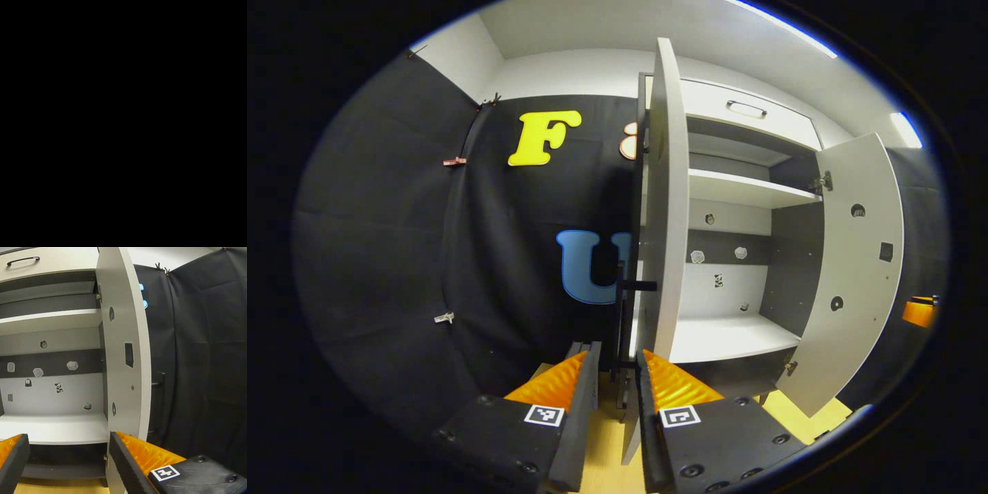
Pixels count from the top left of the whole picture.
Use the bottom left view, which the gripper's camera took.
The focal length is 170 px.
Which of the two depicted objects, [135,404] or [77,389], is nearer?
[135,404]

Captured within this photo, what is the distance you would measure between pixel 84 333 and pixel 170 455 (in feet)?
2.327

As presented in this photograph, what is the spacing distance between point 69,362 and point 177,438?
101.5cm

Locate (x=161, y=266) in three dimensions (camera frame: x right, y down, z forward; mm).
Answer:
(386, -893, 1062)

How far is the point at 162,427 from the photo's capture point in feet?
3.928

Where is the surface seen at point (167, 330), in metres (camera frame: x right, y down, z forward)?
(0.320, -0.298, 1.101)

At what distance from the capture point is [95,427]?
585 mm

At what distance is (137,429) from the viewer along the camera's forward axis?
0.794 feet

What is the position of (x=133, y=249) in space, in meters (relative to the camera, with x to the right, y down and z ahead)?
(0.183, -1.035, 0.981)

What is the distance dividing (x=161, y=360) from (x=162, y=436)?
0.668 metres

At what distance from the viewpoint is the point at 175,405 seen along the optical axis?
117.2cm

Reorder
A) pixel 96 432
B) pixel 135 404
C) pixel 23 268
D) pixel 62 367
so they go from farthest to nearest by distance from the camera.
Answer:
pixel 62 367 → pixel 96 432 → pixel 23 268 → pixel 135 404

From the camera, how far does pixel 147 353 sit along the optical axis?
0.225 meters

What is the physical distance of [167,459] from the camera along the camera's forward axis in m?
0.100

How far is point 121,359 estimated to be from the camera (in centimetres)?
31.0

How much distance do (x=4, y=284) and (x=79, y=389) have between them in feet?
1.954

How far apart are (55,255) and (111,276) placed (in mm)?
283

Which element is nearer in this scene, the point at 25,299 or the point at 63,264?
the point at 63,264

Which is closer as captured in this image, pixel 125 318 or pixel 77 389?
pixel 125 318

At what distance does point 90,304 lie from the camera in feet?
2.298

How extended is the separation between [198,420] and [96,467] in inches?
29.31

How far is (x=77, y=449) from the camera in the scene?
67.7cm

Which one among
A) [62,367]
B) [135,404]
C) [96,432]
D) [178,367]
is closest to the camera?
[135,404]
